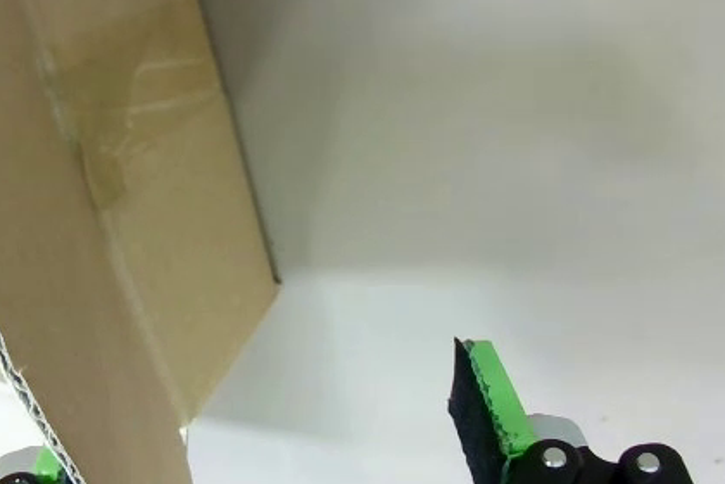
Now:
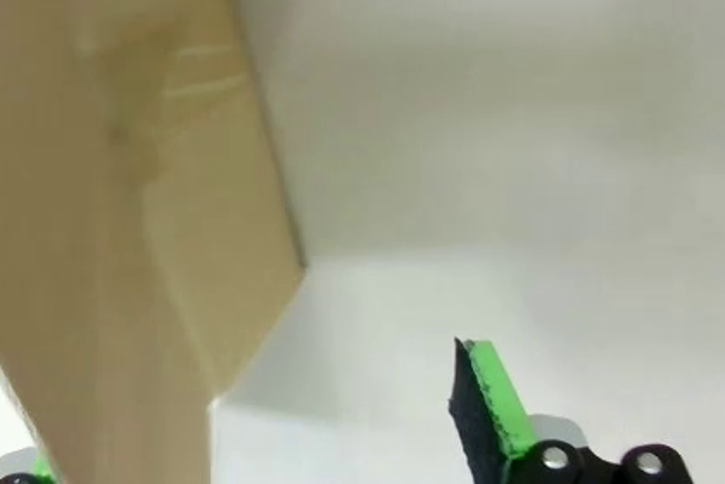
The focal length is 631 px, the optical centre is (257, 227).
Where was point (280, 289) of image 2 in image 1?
[256, 306]
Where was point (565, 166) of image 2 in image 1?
[548, 179]
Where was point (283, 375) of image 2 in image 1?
[263, 390]
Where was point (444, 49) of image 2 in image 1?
[422, 59]
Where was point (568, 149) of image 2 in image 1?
[552, 161]
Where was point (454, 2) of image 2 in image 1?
[432, 10]
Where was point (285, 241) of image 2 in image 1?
[261, 256]
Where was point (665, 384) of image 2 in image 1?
[652, 398]
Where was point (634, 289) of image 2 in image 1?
[620, 303]
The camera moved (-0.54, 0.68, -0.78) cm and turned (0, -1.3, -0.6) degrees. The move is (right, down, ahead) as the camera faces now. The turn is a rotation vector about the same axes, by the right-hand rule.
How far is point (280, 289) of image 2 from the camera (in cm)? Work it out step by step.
Match in image 1: (256, 306)
Lens distortion: small
Corrected for the turn = (256, 306) rotated by (0, 1.3, 0.6) degrees = (269, 306)
Parallax in y = 306 - 289 = 17 px
Pixels from centre = 306 - 227 = 79 px
Depth = (focal length * move down - pixels from centre * move ahead) / parallax = (631 * 0.68 - 79 * (-0.78)) / 17 = (429.08 - (-61.62)) / 17 = 490.7 / 17 = 28.9 cm
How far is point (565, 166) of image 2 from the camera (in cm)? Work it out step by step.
Match in image 1: (548, 179)
Lens distortion: too large to triangulate
Estimated depth ~ 23.3 cm
